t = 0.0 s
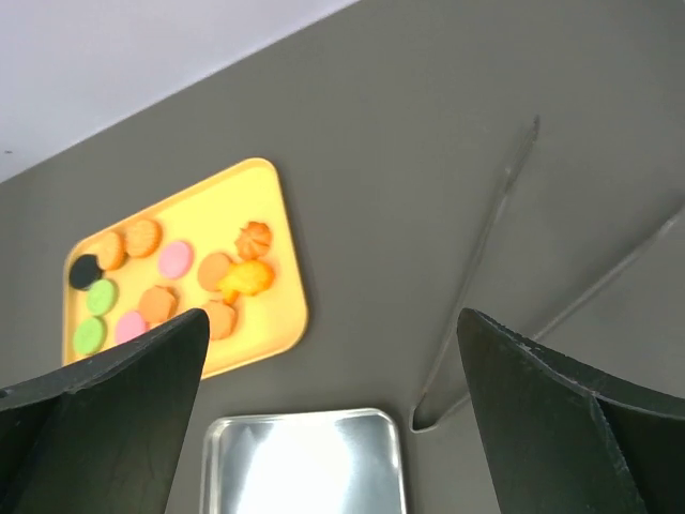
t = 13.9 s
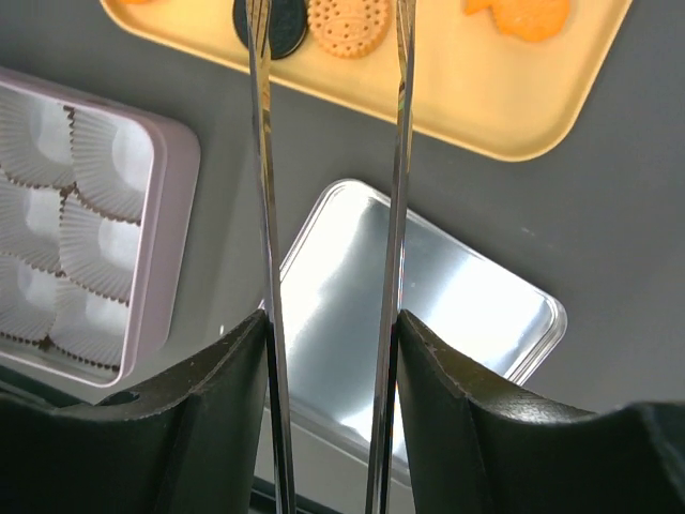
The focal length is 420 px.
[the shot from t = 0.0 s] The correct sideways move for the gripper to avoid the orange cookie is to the right.
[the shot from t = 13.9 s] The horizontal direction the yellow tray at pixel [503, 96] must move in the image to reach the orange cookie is left.
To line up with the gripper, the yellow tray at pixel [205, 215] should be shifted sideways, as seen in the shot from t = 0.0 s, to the right.
